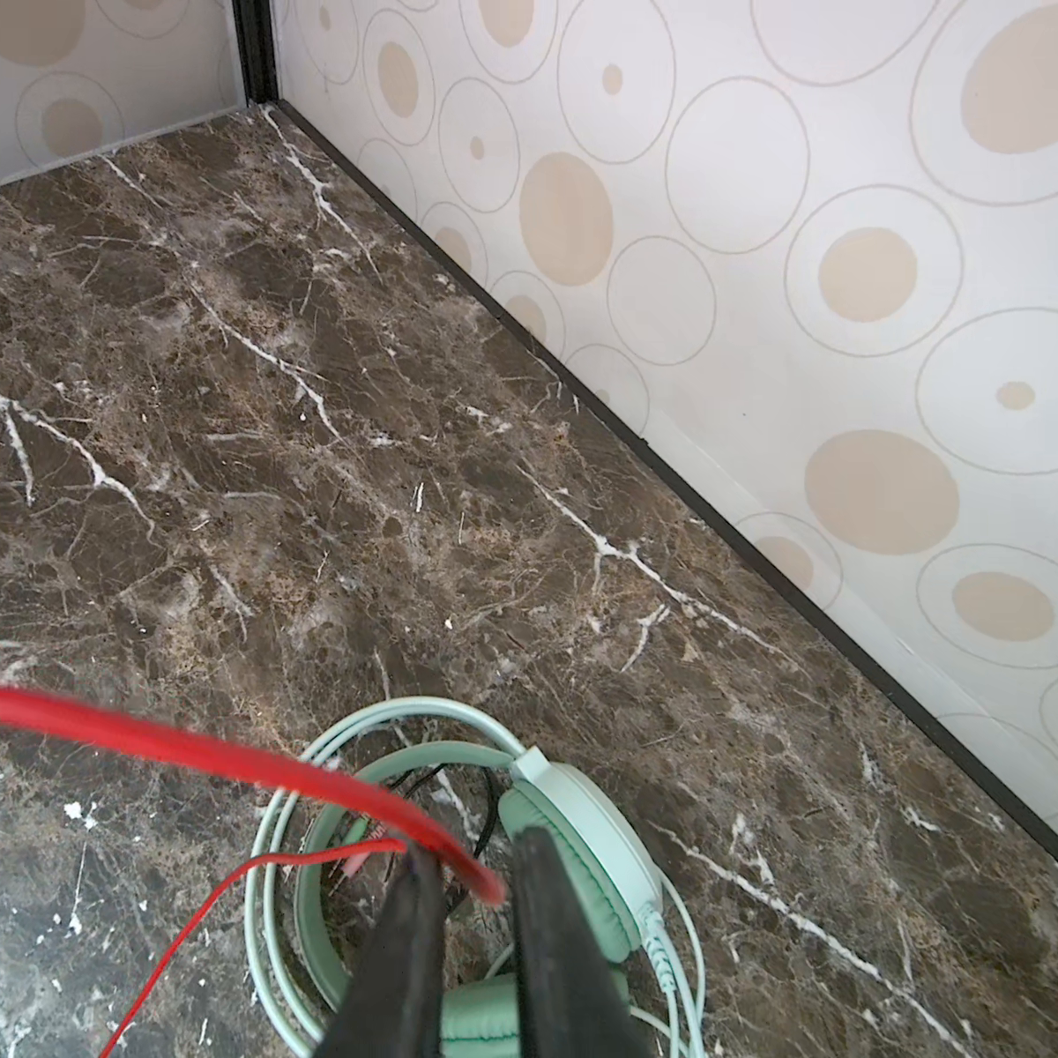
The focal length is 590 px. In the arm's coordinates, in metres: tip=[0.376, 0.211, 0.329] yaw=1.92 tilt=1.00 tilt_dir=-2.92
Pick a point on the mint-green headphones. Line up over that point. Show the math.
Mint-green headphones: at (554, 799)
Going straight down, the gripper lands at: (372, 879)
Offset right in the image ≈ 0.090 m
Offset up in the image ≈ 0.034 m
Image right, in the arm's axes = (cos(yaw), sin(yaw)) = (cos(1.92), sin(1.92)) = (-0.342, 0.940)
Image up, in the arm's axes = (-sin(yaw), cos(yaw)) = (-0.940, -0.342)
Move = offset right × image right + offset up × image up = 0.090 × (-0.342, 0.940) + 0.034 × (-0.940, -0.342) = (-0.063, 0.073) m
Goal = tip + move = (0.376, 0.211) + (-0.063, 0.073) = (0.313, 0.284) m
Length of the move = √((-0.063)² + 0.073²) = 0.096 m
Lined up before the move (within 0.02 m)? 0.096 ≥ 0.02, so no
